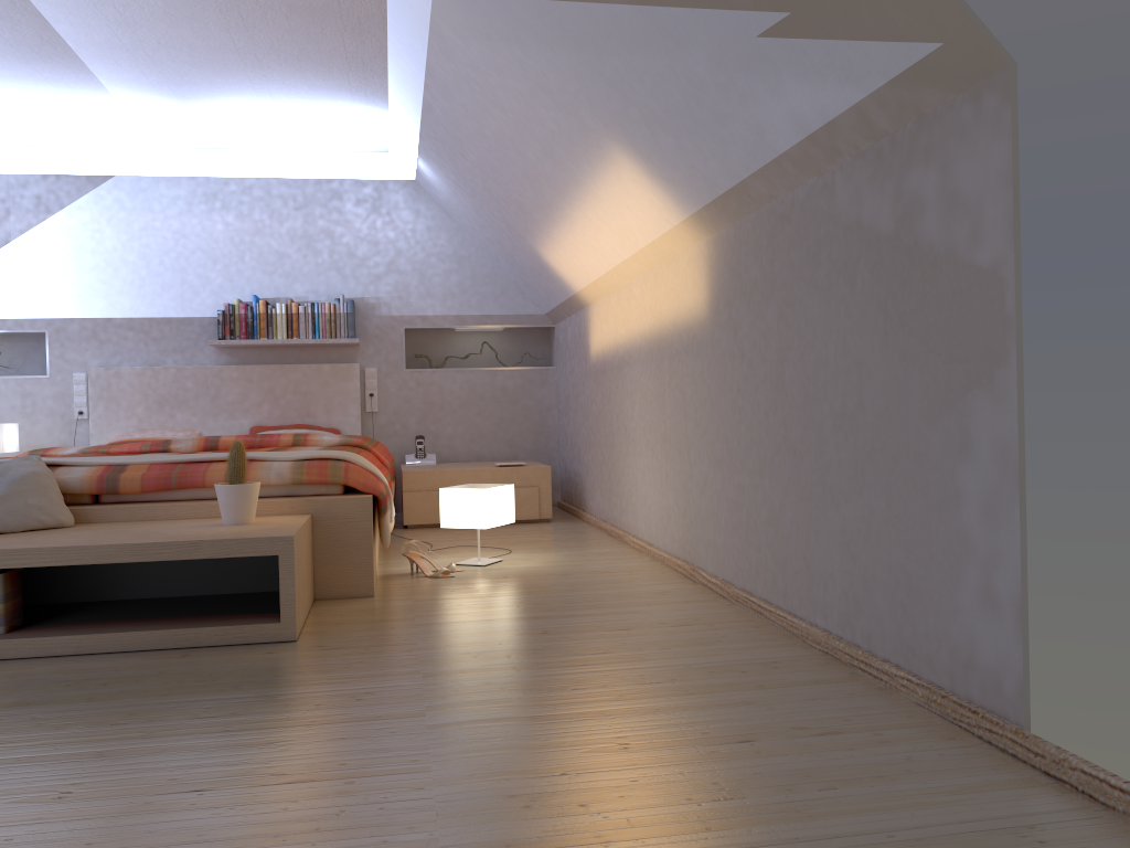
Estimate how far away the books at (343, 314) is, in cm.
631.0
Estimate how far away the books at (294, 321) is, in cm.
625.4
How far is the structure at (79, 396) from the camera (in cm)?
613.8
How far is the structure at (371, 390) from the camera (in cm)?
644.7
